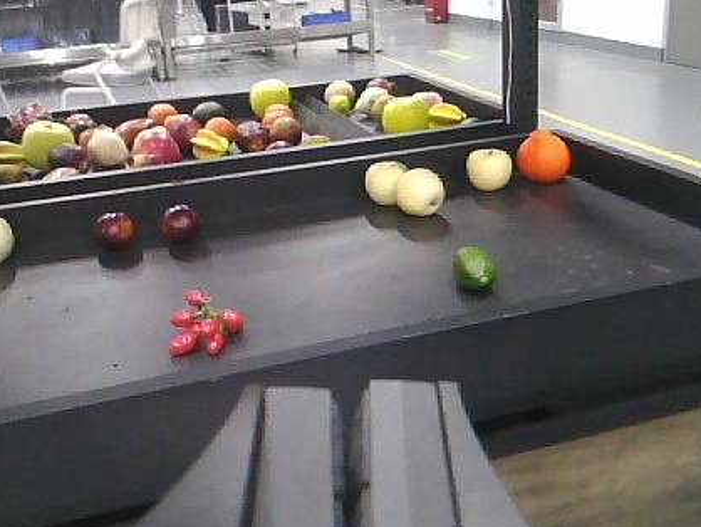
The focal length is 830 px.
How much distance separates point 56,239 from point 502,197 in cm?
75.8

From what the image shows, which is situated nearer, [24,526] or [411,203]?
[24,526]

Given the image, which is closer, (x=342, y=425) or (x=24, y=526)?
(x=342, y=425)

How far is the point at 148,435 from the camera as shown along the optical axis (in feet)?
2.518

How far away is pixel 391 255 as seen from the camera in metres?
1.211

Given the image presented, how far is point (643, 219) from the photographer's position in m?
1.291

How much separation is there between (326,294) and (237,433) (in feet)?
3.232

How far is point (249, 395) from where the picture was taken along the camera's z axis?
113 mm

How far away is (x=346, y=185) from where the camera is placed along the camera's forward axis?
1497 mm

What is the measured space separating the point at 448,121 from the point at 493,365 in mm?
1073

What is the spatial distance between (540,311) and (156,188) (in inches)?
30.36

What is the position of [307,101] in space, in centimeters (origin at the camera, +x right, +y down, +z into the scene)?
(-11.3, -42.7, 216.4)

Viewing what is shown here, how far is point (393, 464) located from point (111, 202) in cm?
134.6

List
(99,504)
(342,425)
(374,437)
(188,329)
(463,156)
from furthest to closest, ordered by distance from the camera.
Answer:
(463,156) → (188,329) → (99,504) → (342,425) → (374,437)

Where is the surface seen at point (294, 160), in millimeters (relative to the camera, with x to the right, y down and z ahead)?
(-107, -196, 1558)

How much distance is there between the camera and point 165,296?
3.672ft

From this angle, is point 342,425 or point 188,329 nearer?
point 342,425

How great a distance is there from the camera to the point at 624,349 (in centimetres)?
91.1

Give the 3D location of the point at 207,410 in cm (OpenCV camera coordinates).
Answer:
(-13.4, 13.6, 77.8)

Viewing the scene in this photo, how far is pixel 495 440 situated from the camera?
3.222 ft

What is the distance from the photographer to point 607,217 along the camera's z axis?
4.304 ft

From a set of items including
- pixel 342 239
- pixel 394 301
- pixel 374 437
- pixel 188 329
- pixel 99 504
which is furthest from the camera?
pixel 342 239

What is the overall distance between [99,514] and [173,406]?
0.179 m
